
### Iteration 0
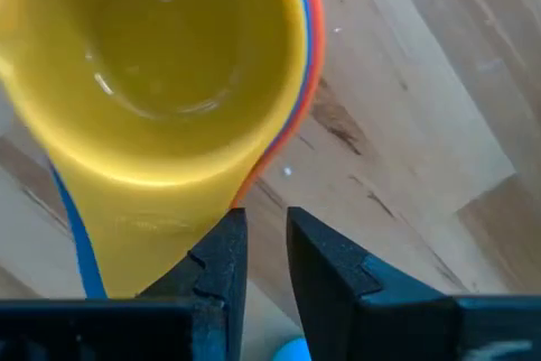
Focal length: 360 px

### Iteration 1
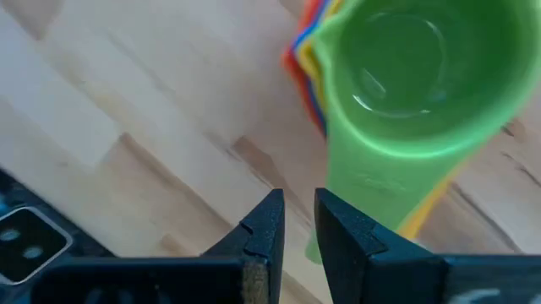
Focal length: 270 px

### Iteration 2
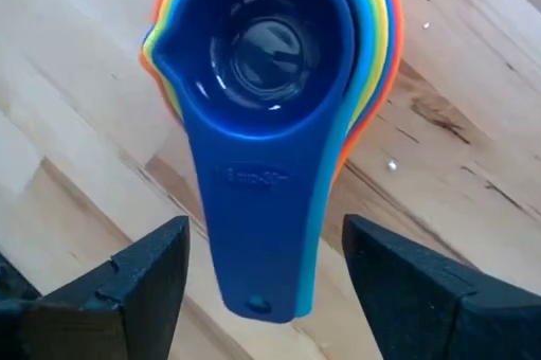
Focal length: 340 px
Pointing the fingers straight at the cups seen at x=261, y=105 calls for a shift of 0.3 centimeters left and 3.7 centimeters up.
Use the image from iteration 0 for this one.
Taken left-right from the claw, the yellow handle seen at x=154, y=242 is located 3.4 centimeters left.
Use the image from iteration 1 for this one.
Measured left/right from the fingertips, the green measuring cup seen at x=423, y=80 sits 6.7 centimeters right.
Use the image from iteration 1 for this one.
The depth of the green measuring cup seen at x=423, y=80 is 14.4 centimeters.
